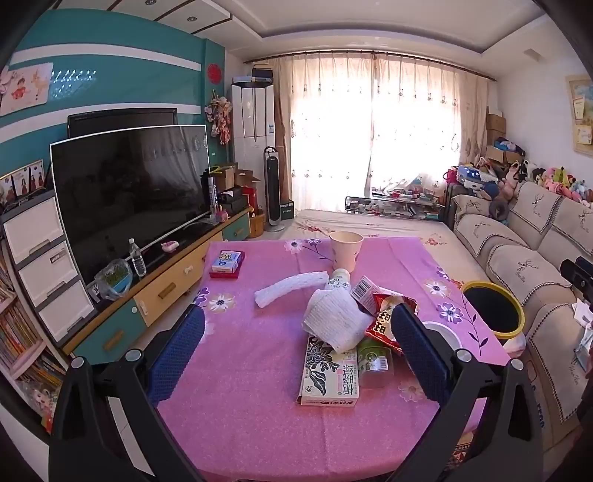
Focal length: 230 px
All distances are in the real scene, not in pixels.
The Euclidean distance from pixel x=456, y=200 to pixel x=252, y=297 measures 2.41 metres.
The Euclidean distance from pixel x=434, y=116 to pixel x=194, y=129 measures 2.75 metres.
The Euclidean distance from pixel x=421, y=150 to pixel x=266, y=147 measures 1.93 metres.
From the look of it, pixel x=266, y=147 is 2.38 metres from the camera.
